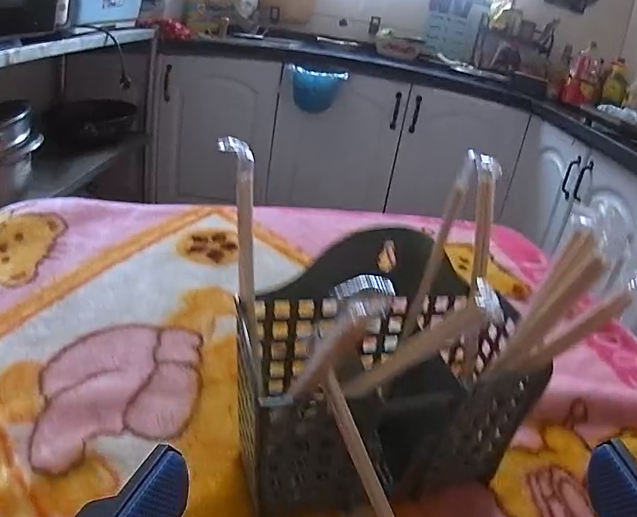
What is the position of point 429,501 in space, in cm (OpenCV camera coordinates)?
(7.2, 16.1, 29.2)

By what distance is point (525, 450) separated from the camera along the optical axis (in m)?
0.34

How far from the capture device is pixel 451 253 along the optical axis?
0.65m

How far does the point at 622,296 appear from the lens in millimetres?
223

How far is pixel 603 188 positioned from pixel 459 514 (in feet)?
3.25

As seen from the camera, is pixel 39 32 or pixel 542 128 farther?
pixel 542 128

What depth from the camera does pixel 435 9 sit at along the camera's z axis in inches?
71.97

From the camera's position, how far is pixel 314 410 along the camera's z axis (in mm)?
229

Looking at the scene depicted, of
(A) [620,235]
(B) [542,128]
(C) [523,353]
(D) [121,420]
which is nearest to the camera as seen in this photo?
(C) [523,353]

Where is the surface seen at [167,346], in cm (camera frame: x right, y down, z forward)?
(-13.0, 7.2, 40.2)

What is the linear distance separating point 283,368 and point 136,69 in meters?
1.47

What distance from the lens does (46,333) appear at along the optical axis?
39.1cm

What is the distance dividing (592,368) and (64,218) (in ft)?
2.15

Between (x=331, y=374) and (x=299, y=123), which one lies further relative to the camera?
(x=299, y=123)

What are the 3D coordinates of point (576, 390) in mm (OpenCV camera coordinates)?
(235, 118, 392)

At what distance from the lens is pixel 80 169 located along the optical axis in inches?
46.21

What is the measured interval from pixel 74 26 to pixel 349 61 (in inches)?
32.41

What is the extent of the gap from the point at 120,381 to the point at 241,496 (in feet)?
0.46

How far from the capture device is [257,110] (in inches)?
60.49

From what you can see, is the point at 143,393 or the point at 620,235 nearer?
the point at 143,393

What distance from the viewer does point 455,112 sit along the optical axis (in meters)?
1.50

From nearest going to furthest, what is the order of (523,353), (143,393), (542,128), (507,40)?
(523,353), (143,393), (542,128), (507,40)

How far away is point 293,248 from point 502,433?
0.36 metres
